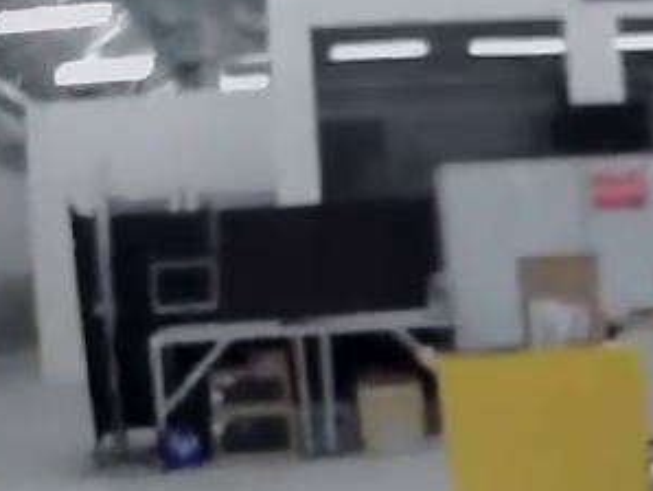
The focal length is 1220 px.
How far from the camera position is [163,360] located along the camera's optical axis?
23.824 feet

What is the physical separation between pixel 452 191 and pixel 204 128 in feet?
7.536

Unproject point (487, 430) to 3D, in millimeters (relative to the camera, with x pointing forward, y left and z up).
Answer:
(4173, -559, -647)

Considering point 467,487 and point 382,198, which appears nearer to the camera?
point 467,487

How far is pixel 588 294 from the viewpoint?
4517 mm

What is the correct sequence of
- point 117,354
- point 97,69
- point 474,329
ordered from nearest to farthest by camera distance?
point 474,329 < point 117,354 < point 97,69

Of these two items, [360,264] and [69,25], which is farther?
[69,25]

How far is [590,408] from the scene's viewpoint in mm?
4101

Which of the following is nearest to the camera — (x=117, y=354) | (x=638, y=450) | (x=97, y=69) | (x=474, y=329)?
(x=638, y=450)

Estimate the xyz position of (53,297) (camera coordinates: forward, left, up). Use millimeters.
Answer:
(8565, 1984, -371)

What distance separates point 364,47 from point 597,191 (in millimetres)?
1616

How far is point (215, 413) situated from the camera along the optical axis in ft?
24.232

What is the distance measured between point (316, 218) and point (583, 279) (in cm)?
268.8

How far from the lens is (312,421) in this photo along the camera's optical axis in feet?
23.639

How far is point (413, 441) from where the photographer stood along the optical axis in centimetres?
703.6

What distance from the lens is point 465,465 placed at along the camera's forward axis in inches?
165.09

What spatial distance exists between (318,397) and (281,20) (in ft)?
7.332

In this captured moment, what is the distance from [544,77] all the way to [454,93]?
515mm

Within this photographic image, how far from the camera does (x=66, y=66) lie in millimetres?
8809

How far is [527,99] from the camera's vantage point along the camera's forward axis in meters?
6.694

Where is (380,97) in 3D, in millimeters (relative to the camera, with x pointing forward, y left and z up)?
(6863, -302, 840)

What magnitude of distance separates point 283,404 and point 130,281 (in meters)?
1.201

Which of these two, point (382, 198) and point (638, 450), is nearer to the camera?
point (638, 450)
